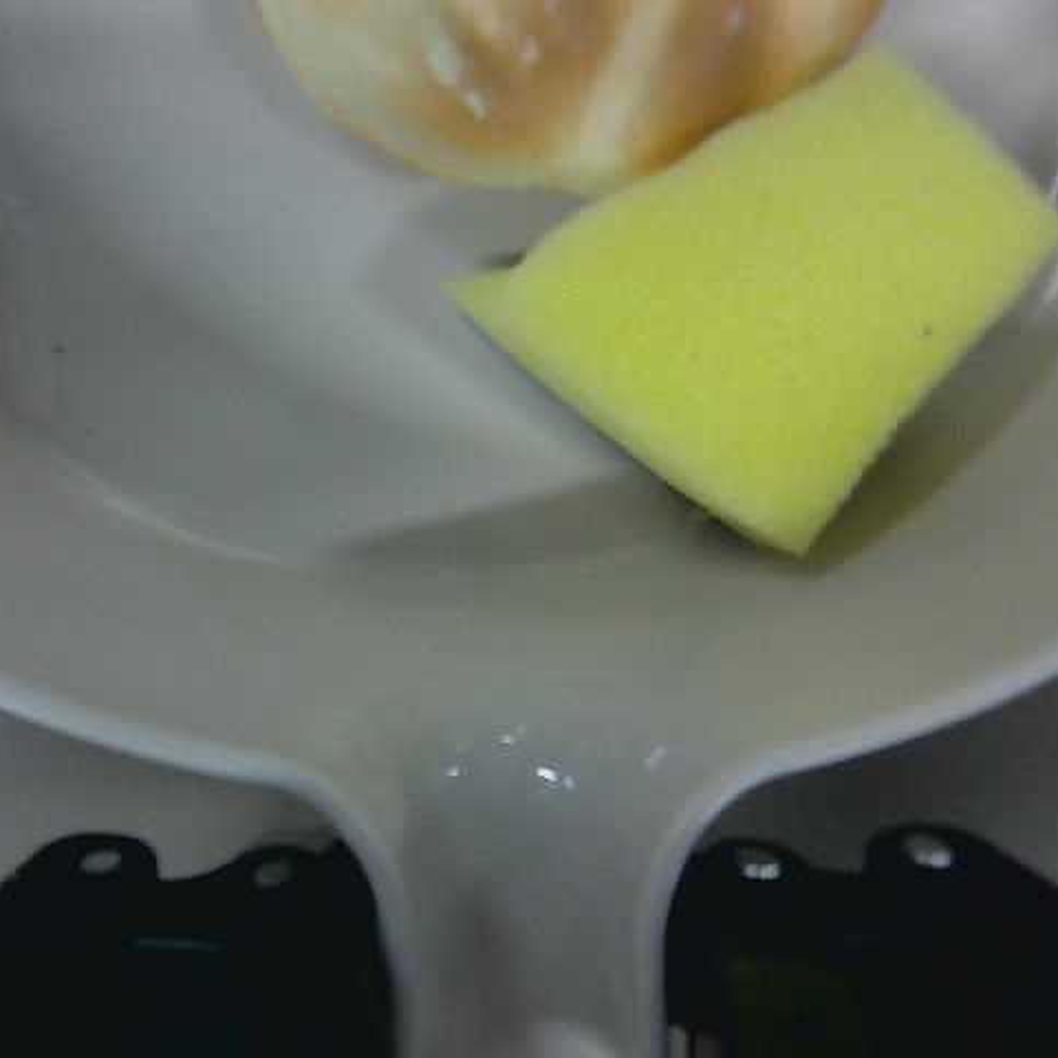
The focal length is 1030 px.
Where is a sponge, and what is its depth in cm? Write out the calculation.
Location: (759, 307)
Edge pixels: (613, 435), (915, 73)
Size in pixels = √((915 − 613)² + (435 − 73)²) = 471 px
True size ≈ 6.4 cm
Distance = focal length × true size / size in pixels = 1030 × 6.4 / 471 = 14.0 cm
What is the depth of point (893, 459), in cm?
16.2
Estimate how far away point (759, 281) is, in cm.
14.0
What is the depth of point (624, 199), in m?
0.140
